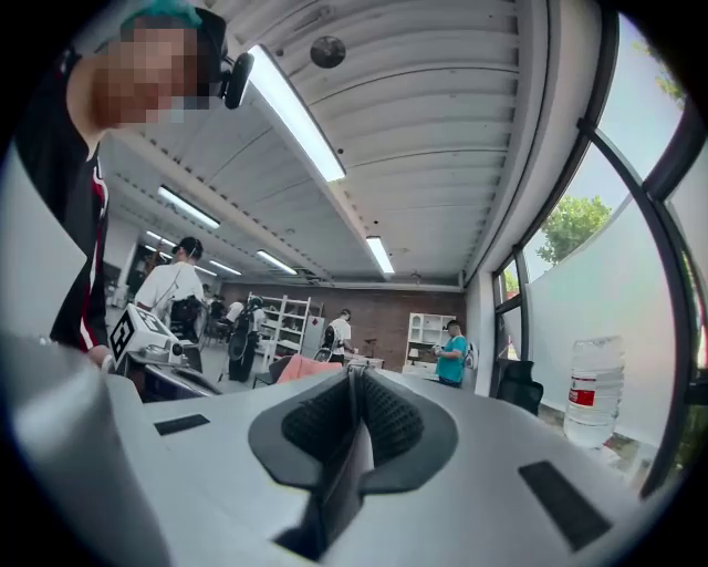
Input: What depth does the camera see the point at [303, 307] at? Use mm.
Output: ~5410 millimetres
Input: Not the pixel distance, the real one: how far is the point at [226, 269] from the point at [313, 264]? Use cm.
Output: ~385.1 centimetres
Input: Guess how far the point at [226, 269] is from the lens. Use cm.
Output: ~557.6 centimetres
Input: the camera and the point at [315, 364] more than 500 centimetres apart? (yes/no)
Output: no
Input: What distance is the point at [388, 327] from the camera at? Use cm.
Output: ~445.1 centimetres
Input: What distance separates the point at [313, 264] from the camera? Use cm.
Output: ~498.9 centimetres
